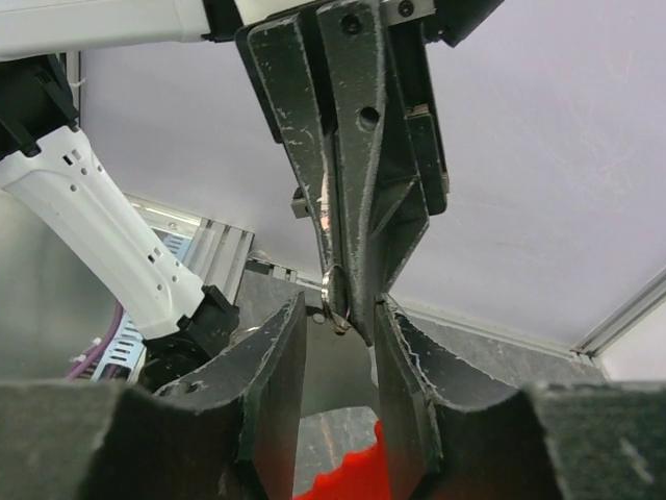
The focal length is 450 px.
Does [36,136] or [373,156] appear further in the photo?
[36,136]

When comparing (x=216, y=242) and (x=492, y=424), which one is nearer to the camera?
(x=492, y=424)

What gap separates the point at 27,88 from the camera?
1.097 feet

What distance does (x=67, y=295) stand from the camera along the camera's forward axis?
0.568 meters

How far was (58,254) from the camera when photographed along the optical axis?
0.607 m

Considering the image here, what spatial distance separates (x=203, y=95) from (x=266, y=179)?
151mm

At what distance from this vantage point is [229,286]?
672 mm

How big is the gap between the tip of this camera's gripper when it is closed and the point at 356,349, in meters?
0.021

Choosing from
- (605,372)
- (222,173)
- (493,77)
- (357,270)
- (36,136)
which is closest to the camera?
(357,270)

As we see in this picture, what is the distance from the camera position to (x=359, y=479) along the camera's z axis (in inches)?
6.60

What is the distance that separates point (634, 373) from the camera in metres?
0.813

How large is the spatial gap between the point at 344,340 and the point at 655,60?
640 mm

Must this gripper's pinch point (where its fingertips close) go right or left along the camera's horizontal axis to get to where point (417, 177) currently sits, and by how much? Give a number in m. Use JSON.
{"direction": "right", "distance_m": 0.035}

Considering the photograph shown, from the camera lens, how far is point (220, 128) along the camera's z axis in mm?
651

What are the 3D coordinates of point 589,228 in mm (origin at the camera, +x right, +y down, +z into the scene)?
(428, -36, 736)

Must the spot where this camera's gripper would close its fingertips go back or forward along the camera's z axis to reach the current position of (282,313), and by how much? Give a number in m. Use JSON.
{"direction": "back", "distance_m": 0.028}

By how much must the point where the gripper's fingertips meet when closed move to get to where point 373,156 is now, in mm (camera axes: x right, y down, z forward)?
(12, -51, 14)

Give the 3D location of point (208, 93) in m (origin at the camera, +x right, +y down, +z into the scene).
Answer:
(-0.169, -0.214, 0.619)

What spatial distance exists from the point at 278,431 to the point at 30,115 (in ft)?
1.179

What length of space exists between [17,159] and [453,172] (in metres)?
0.543

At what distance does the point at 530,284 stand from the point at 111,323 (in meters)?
0.690

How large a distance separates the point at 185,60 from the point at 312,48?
0.492 meters

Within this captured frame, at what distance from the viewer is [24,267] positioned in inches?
22.68

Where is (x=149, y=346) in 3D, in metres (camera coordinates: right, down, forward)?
(-0.176, 0.093, 0.435)

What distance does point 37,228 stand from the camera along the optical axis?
2.051ft

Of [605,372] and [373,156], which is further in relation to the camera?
[605,372]

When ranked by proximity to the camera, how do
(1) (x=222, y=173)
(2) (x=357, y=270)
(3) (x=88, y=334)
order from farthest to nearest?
(1) (x=222, y=173) > (3) (x=88, y=334) > (2) (x=357, y=270)
